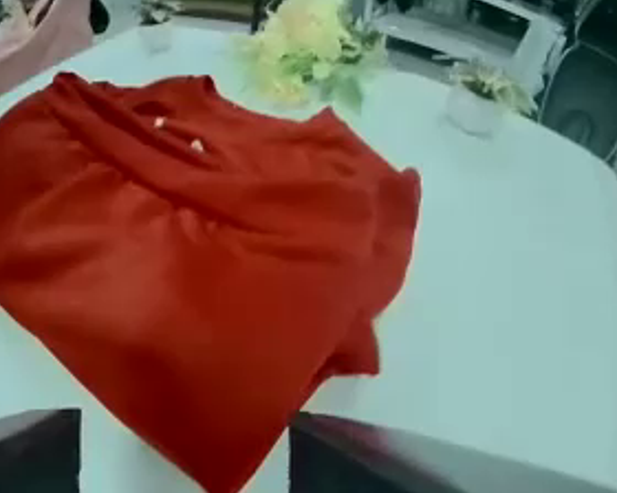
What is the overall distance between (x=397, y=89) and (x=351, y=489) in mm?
426

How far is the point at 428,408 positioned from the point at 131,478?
0.163m

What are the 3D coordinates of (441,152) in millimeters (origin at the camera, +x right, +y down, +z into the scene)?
(133, -89, 335)

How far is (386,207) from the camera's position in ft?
0.799

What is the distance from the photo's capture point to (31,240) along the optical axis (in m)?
0.164

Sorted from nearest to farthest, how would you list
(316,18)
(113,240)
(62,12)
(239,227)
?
(113,240) < (239,227) < (316,18) < (62,12)

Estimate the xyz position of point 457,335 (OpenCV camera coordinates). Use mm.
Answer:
(96, 54, 216)

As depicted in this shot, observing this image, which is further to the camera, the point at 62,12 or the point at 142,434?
the point at 62,12

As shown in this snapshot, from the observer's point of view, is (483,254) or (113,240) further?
(483,254)

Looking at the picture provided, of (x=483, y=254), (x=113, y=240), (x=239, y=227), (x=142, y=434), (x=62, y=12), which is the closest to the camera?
(x=142, y=434)

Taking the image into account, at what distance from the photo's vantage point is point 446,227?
27.3 centimetres

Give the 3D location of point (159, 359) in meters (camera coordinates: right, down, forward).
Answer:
(-0.069, 0.056, 0.144)

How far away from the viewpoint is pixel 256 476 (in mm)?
146

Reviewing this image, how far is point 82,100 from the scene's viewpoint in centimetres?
26.0

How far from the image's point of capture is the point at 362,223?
22.2 cm

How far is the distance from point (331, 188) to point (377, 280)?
6.7cm

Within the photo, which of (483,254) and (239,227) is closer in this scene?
(239,227)

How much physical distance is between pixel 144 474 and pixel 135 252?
0.416ft

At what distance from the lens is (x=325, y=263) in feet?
0.646

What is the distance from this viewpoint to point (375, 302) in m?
0.203

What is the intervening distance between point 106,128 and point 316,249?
20.9cm

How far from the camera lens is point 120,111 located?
0.253 m

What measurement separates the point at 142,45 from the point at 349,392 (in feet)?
1.884
